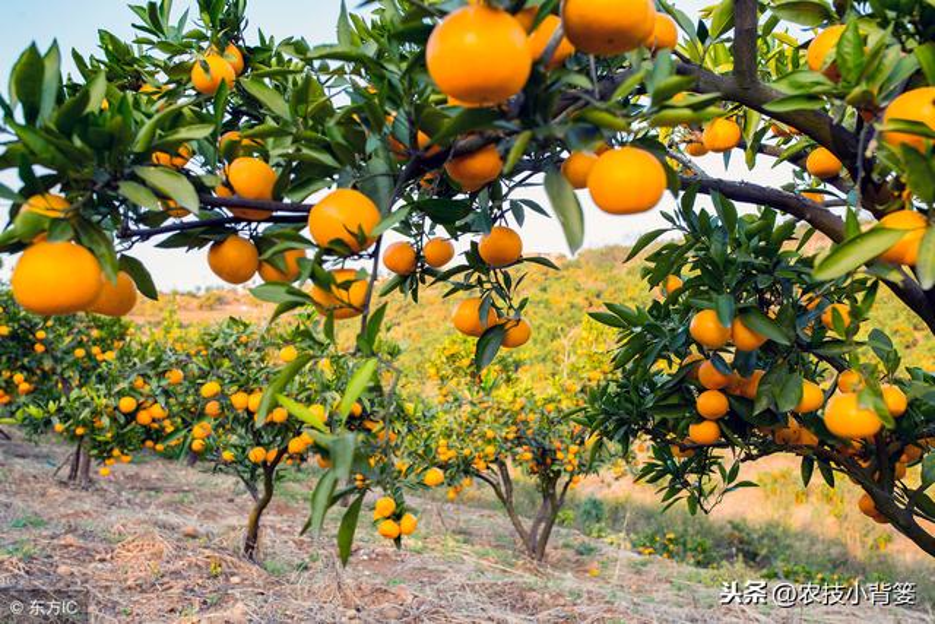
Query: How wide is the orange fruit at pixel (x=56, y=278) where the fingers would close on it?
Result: About 69 mm across.
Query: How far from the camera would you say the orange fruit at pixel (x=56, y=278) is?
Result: It's about 652 mm away.
